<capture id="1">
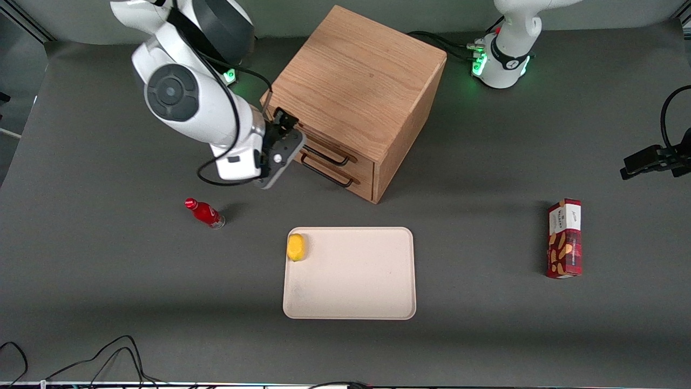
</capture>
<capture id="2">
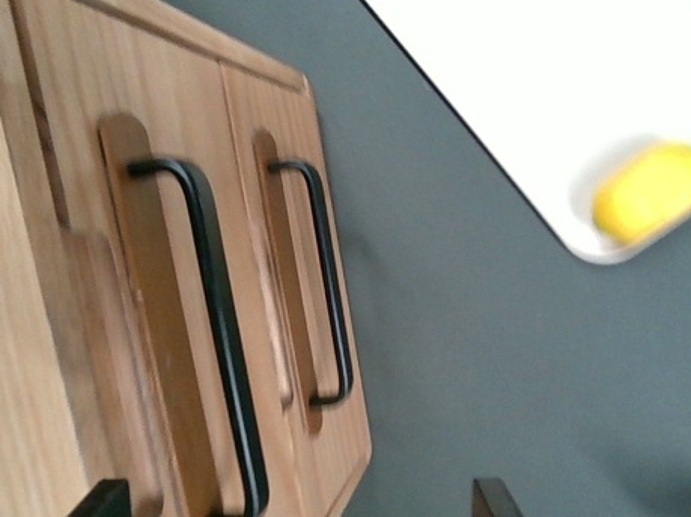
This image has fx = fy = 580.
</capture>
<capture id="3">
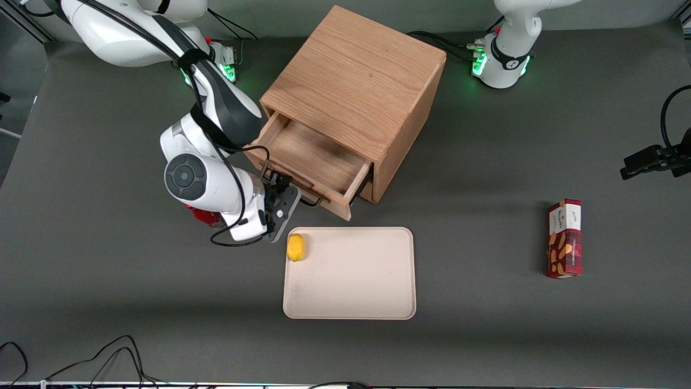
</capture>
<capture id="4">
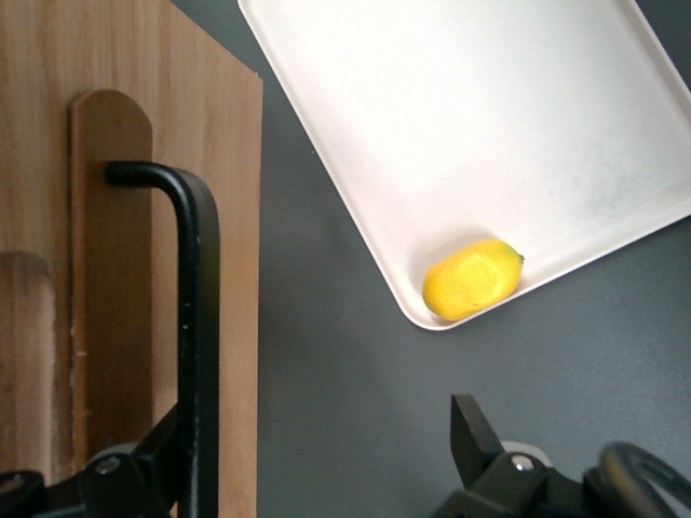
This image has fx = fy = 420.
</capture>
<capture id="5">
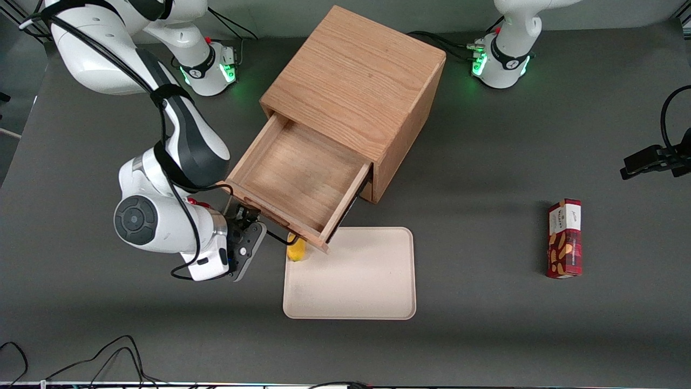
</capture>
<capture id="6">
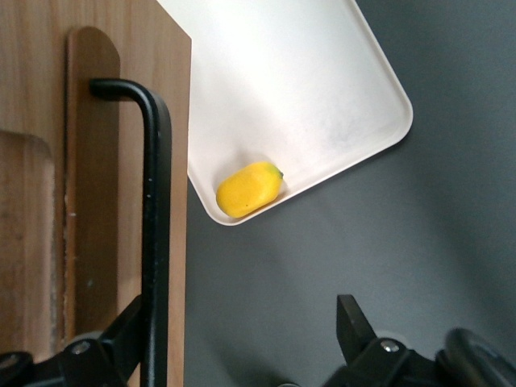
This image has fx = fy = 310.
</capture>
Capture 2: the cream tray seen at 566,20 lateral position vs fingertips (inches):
7.1 right
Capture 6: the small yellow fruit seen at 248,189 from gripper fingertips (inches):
7.7
